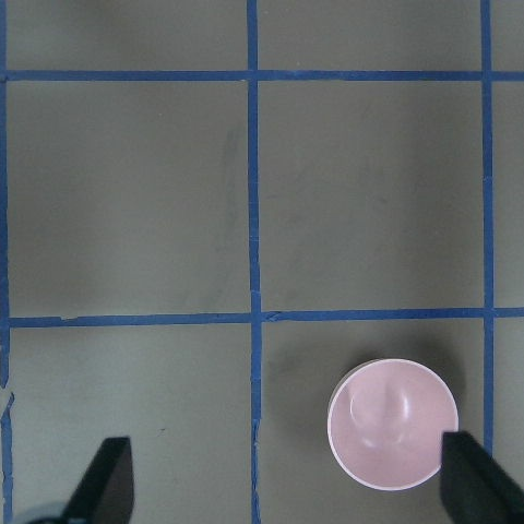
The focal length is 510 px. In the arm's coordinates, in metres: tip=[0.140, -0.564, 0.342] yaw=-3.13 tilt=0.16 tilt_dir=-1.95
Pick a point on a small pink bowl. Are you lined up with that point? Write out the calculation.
Small pink bowl: at (392, 408)
Going straight down, the gripper lands at: (241, 336)
Gap right in the picture ≈ 0.148 m
Gap up in the picture ≈ -0.076 m
Picture right, in the arm's axes = (cos(yaw), sin(yaw)) = (cos(-3.13), sin(-3.13)) = (-1.000, -0.012)
Picture up, in the arm's axes = (-sin(yaw), cos(yaw)) = (0.012, -1.000)
Move = gap right × picture right + gap up × picture up = 0.148 × (-1.000, -0.012) + (-0.076) × (0.012, -1.000) = (-0.149, 0.074) m
New position = tip + move = (0.140, -0.564) + (-0.149, 0.074) = (-0.009, -0.490) m
Length of the move = √((-0.149)² + 0.074²) = 0.166 m
Lined up (within 0.02 m)? 0.166 ≥ 0.02, so no
